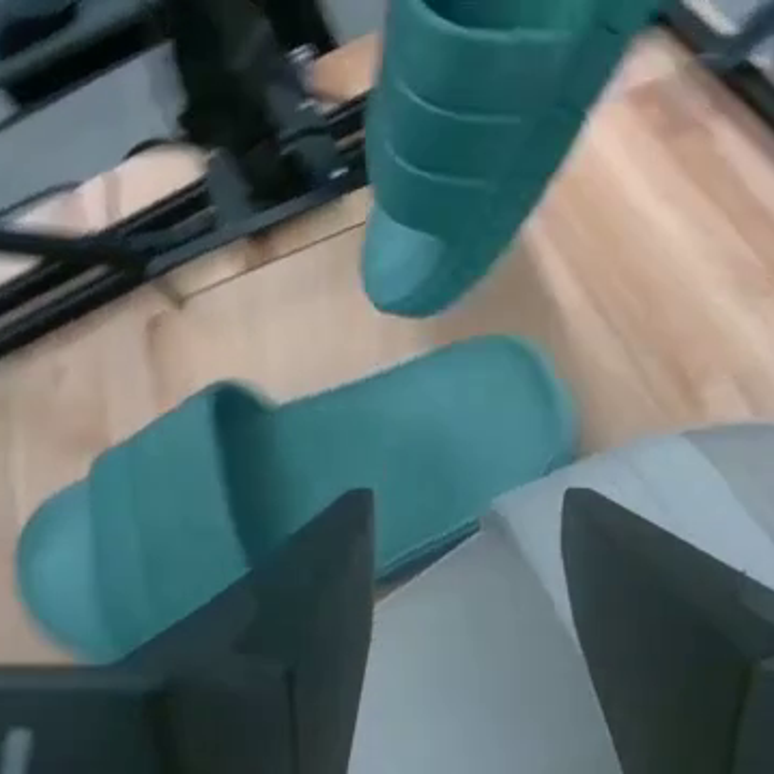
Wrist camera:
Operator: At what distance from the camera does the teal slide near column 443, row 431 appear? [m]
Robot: 0.294
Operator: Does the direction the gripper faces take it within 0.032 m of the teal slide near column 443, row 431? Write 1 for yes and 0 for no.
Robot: 0
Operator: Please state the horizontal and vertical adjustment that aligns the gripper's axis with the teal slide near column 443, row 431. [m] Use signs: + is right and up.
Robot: [0.003, -0.063]
